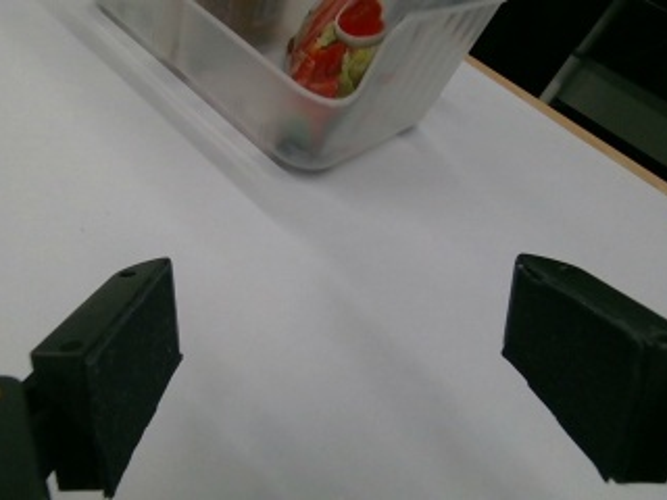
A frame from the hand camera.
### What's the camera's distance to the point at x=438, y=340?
20.5 cm.

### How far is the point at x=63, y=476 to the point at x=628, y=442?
8.5 cm.

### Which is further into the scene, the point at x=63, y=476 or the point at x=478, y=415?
The point at x=478, y=415.

